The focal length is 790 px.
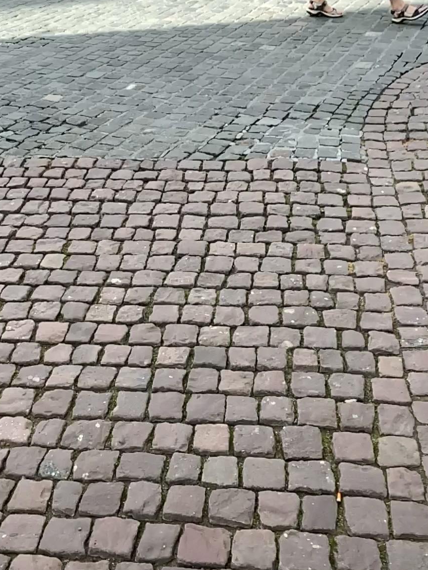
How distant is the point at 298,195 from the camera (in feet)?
11.0

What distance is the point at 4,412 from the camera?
2.20 m

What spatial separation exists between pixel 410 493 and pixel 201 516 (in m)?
0.50

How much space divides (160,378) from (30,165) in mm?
1770

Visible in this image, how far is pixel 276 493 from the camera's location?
1.92 meters

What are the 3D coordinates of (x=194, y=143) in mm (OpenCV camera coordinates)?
(-99, -703, 3891)

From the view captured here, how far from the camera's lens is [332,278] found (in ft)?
9.07

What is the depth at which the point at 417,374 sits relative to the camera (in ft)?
7.52

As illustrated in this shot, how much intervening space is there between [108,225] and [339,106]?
175 centimetres

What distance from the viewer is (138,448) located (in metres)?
2.07

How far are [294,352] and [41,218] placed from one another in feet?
4.45

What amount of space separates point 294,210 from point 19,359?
135cm

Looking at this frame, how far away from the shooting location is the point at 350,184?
136 inches

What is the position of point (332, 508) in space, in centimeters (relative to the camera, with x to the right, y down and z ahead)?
(28, 52, 188)

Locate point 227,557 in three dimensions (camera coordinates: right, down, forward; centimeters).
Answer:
(3, 60, 176)

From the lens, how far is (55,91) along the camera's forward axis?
4.57m

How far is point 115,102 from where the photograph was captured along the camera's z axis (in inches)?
173
